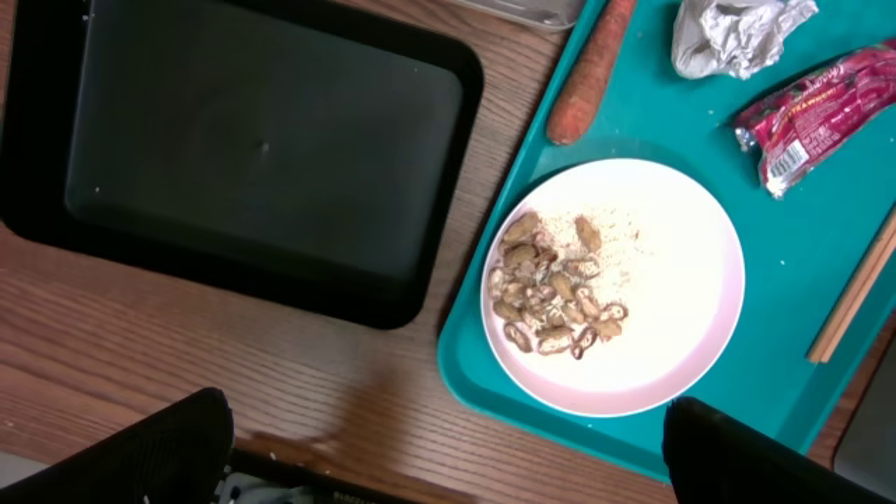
Query: Imagine someone sliding the black tray at (238, 130) over to the red crinkled snack wrapper. Right or left, in the image?
Result: Right.
Query: As seen in the frame, on which horizontal side of the plate at (669, 254) are the fingertips?
Result: Left.
Query: In the wrist camera image, which vertical direction is the black tray at (238, 130) from the plate at (669, 254)? Reply with down or up.
Result: Up.
Query: Is a 10 cm forward movement of the gripper going to undershoot the plate at (669, 254) with the fingertips?
Result: Yes.
Query: in the photo, does the plate at (669, 254) have to go down or up to get to the red crinkled snack wrapper?
Result: Up.
